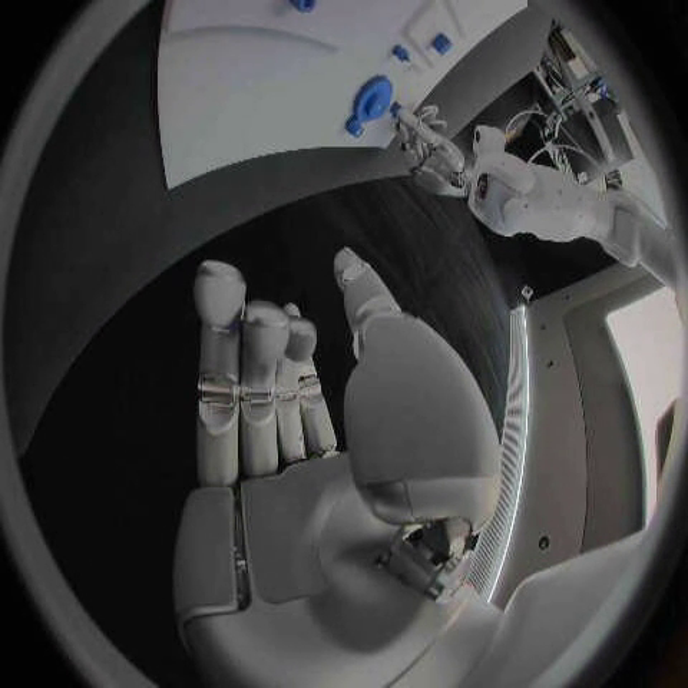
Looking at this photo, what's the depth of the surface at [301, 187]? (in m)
It's 0.28 meters away.

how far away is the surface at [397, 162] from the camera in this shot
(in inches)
Roughly 17 inches.

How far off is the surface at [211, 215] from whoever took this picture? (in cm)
About 19 centimeters.

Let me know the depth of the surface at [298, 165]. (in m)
It's roughly 0.23 meters from the lens.

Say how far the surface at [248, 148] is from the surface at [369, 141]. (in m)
Around 0.23 meters.

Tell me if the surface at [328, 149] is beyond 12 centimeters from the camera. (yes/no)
yes

